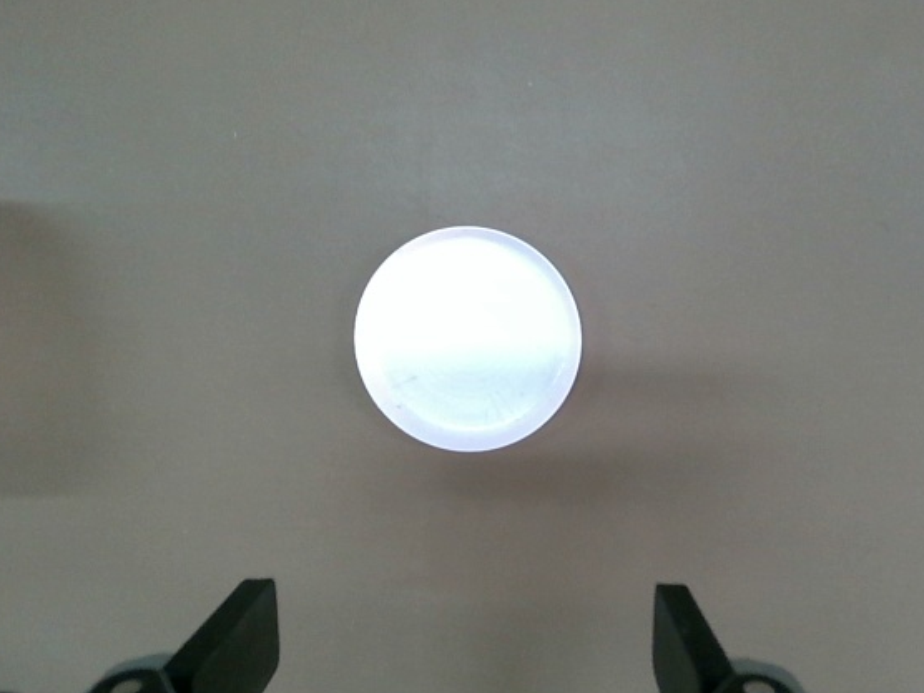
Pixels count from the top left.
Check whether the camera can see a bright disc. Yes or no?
yes
